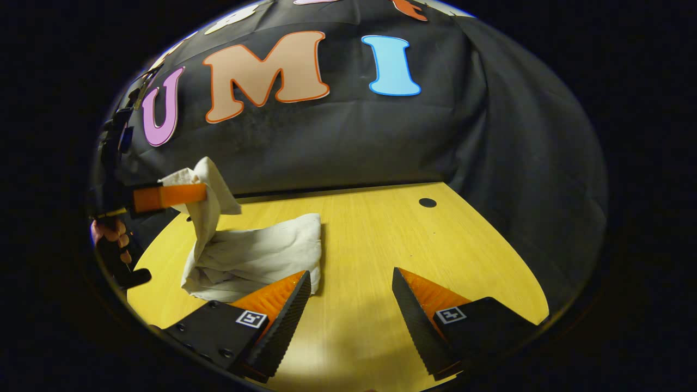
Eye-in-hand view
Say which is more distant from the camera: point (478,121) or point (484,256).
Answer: point (478,121)
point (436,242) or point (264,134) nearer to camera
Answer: point (436,242)
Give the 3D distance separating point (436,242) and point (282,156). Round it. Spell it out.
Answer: forty-nine centimetres
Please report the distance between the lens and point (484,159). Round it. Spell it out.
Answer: fifty-one centimetres
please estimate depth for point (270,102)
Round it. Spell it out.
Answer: thirty-eight centimetres
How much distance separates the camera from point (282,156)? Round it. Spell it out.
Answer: forty-nine centimetres
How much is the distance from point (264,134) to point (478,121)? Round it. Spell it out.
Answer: seventy-five centimetres
